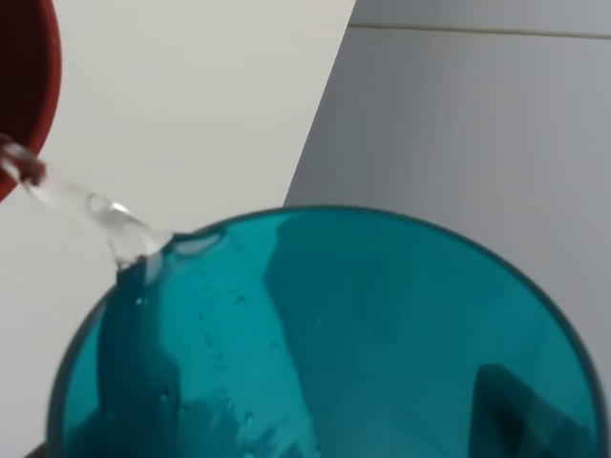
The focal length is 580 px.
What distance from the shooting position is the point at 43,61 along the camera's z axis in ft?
0.43

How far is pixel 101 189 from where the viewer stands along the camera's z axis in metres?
0.26

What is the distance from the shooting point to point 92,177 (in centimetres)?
25.6

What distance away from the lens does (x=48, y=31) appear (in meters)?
0.13

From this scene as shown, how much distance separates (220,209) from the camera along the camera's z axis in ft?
1.07
